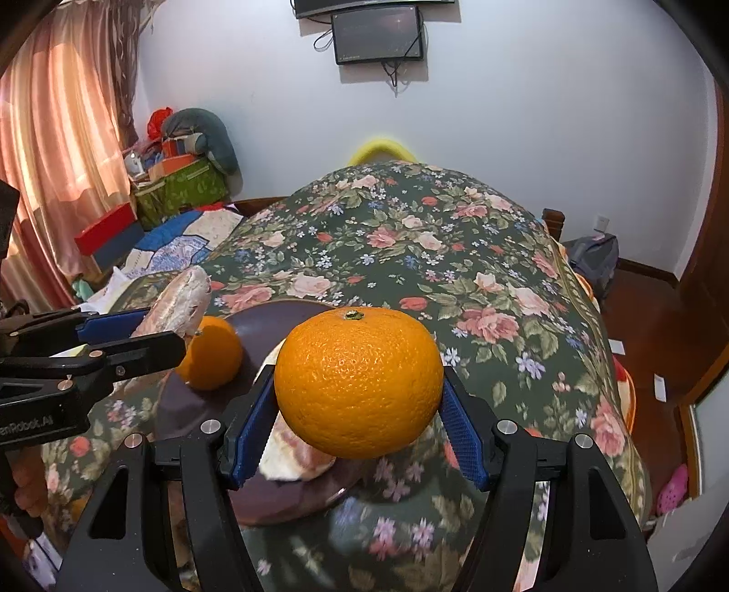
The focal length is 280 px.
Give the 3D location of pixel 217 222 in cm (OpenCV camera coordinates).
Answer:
(-49.9, -28.8, 89.9)

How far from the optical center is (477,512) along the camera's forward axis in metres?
0.128

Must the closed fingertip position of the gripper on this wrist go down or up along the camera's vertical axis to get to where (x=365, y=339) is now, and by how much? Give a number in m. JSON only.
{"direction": "up", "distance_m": 0.025}

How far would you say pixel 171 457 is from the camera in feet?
0.197

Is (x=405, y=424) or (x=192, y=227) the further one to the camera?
(x=192, y=227)

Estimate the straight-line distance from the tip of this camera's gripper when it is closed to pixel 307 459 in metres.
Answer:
0.073

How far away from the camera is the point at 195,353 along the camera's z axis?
18.7cm

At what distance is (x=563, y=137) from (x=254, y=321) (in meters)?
1.483

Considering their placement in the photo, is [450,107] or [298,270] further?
[450,107]

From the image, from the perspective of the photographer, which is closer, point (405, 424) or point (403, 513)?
point (405, 424)

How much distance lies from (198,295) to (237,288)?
200 mm

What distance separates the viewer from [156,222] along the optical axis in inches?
52.36

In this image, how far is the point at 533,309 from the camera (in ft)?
0.828

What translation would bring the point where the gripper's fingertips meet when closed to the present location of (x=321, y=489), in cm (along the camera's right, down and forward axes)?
(-2.1, 7.5, 1.1)

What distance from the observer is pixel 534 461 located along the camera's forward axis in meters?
0.055

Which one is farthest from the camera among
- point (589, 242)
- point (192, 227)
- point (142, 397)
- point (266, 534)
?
point (589, 242)

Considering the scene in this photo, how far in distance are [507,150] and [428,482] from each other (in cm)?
139.9

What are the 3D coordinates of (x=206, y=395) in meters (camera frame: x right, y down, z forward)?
(-0.127, 0.079, 0.206)

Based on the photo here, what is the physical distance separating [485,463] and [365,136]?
1442 millimetres

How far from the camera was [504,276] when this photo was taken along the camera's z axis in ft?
0.999

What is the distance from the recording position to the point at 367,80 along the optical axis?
101.8 centimetres

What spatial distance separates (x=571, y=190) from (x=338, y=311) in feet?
5.111

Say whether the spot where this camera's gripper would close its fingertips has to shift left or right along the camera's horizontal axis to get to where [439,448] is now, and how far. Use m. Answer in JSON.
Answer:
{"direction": "right", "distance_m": 0.055}

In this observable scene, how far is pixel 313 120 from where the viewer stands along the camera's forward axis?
1.219m

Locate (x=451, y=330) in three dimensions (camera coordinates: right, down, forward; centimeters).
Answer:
(8.4, 2.5, 23.8)

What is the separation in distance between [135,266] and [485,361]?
107.2 centimetres

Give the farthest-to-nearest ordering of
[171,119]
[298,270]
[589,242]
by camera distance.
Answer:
1. [171,119]
2. [589,242]
3. [298,270]
